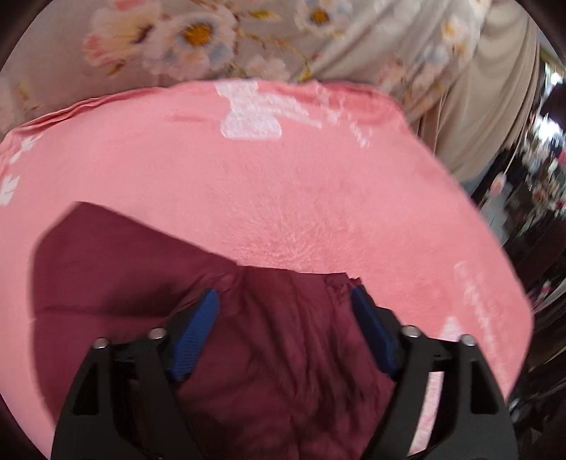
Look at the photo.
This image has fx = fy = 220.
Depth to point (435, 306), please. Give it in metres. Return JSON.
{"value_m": 0.218}
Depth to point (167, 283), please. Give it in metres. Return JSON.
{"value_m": 0.153}
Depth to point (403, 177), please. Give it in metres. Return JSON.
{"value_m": 0.382}
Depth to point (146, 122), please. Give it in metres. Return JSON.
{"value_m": 0.302}
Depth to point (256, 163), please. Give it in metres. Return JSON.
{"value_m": 0.301}
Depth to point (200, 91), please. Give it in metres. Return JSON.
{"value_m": 0.401}
